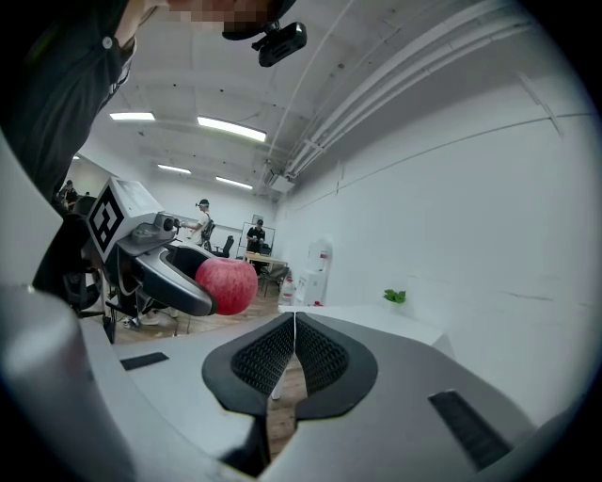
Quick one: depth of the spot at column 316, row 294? Approximately 6.0 feet.
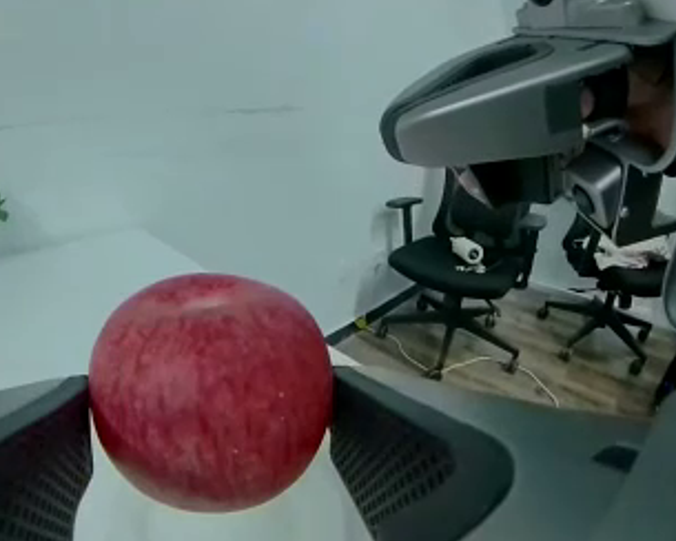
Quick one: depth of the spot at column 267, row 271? Approximately 3.9 feet.
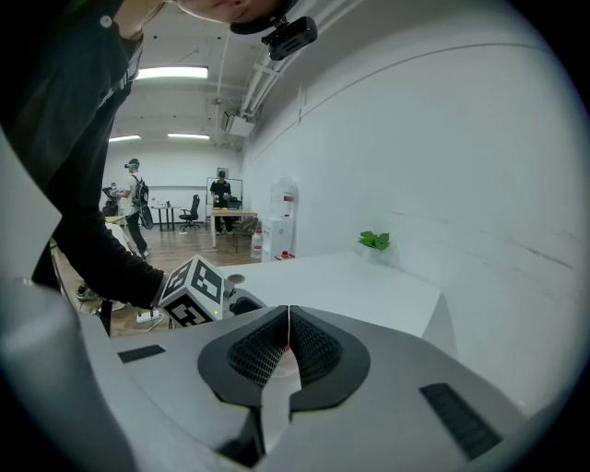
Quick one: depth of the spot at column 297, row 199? Approximately 5.2 feet.
